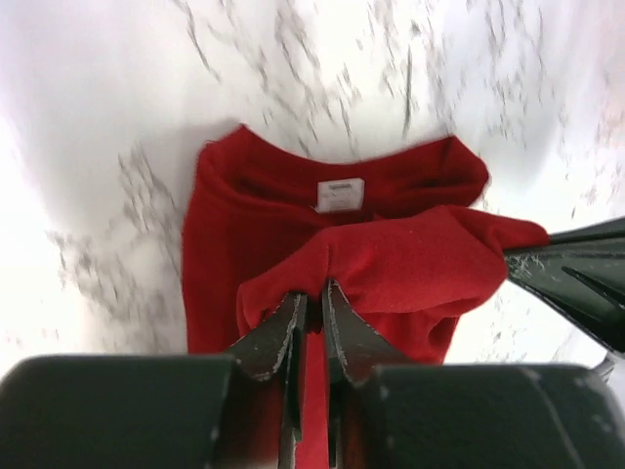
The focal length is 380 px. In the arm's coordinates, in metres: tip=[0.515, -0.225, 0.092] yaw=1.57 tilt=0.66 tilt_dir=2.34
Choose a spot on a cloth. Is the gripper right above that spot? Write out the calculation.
Cloth: at (415, 259)
Where the gripper would land: (260, 232)
Offset right in the picture ≈ 0.049 m
Offset up in the picture ≈ 0.000 m
Picture right, in the arm's axes = (cos(yaw), sin(yaw)) = (cos(1.57), sin(1.57)) = (0.001, 1.000)
Picture up, in the arm's axes = (-sin(yaw), cos(yaw)) = (-1.000, 0.001)
Move = offset right * picture right + offset up * picture up = 0.049 * (0.001, 1.000) + 0.000 * (-1.000, 0.001) = (0.000, 0.049) m
New position = tip + move = (0.515, -0.225) + (0.000, 0.049) = (0.515, -0.176) m
Length of the move = sqrt(0.000^2 + 0.049^2) = 0.049 m
Lined up (within 0.02 m)? 0.049 >= 0.02, so no
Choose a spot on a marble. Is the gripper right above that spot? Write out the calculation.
Marble: at (118, 87)
Where the gripper would land: (260, 232)
Offset right in the picture ≈ -0.050 m
Offset up in the picture ≈ 0.071 m
Picture right, in the arm's axes = (cos(yaw), sin(yaw)) = (cos(1.57), sin(1.57)) = (0.001, 1.000)
Picture up, in the arm's axes = (-sin(yaw), cos(yaw)) = (-1.000, 0.001)
Move = offset right * picture right + offset up * picture up = -0.050 * (0.001, 1.000) + 0.071 * (-1.000, 0.001) = (-0.071, -0.050) m
New position = tip + move = (0.515, -0.225) + (-0.071, -0.050) = (0.444, -0.275) m
Length of the move = sqrt((-0.071)^2 + (-0.050)^2) = 0.087 m
Lined up (within 0.02 m)? 0.087 >= 0.02, so no
